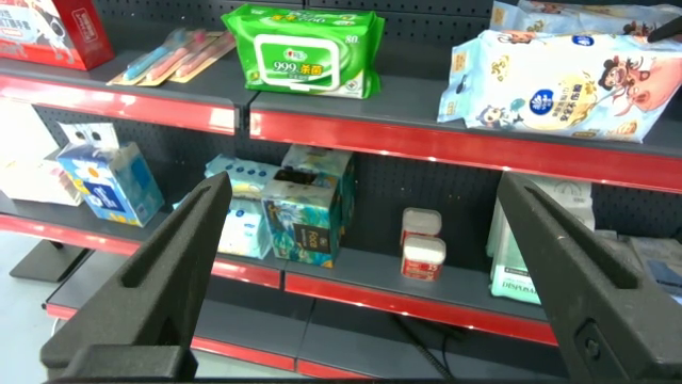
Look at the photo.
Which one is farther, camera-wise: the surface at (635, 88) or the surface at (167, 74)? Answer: the surface at (167, 74)
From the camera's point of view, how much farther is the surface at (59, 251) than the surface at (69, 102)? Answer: about 755 mm
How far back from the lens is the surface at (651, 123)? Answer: about 396 mm
